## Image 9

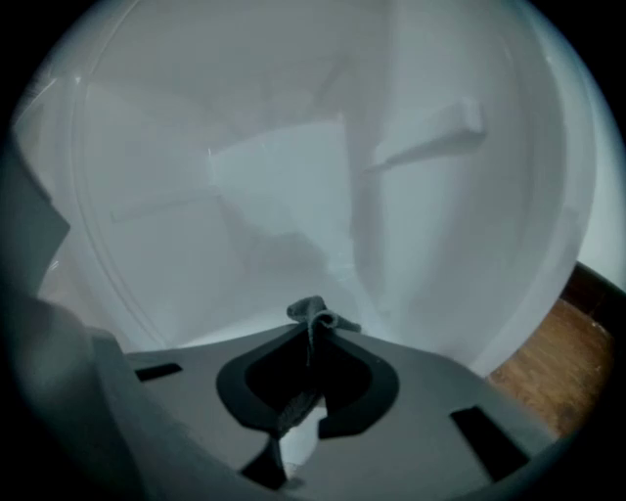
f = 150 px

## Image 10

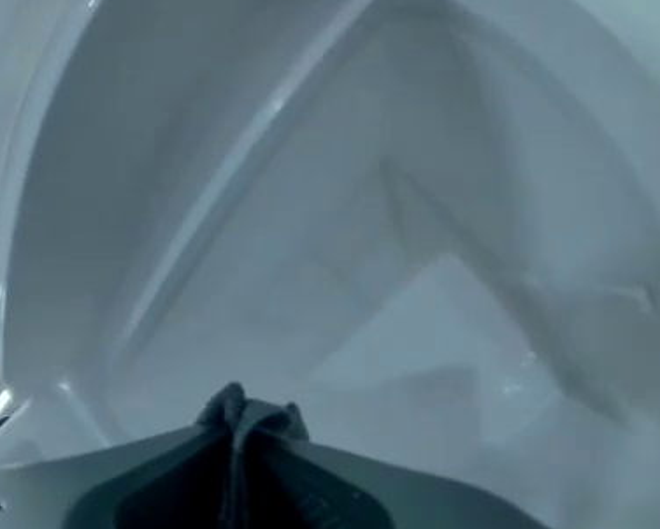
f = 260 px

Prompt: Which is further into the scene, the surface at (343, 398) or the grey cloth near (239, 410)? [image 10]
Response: the surface at (343, 398)

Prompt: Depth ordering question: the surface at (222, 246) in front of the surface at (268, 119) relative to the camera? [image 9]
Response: nope

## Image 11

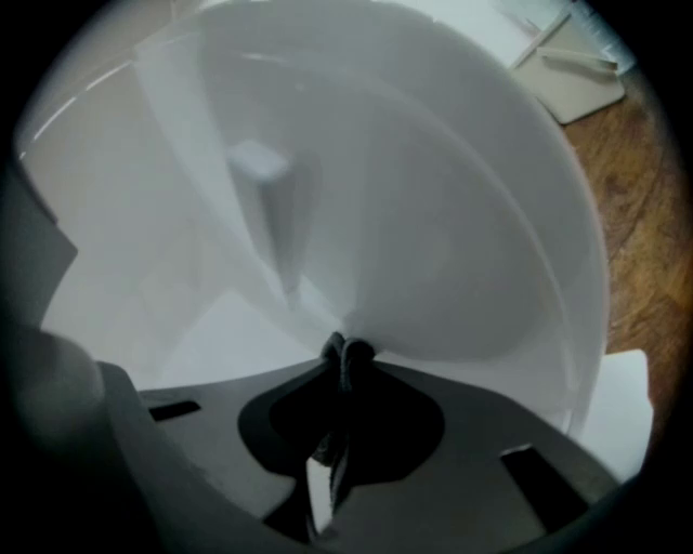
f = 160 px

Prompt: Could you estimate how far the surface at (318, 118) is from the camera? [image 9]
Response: 135 millimetres

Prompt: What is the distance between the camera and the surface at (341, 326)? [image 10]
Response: 248 millimetres

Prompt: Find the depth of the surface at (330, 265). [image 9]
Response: 212 millimetres

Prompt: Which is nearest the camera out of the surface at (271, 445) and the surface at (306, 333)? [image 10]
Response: the surface at (271, 445)

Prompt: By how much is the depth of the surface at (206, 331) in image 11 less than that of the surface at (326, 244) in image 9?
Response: 78 millimetres

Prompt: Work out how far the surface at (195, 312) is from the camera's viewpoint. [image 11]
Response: 123 millimetres

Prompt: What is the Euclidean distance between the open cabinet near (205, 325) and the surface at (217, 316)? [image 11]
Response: 14 millimetres

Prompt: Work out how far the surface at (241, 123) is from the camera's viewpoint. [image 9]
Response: 140 millimetres

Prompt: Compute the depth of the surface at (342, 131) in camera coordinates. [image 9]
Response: 138 millimetres

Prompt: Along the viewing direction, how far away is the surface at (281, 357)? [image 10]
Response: 253 millimetres

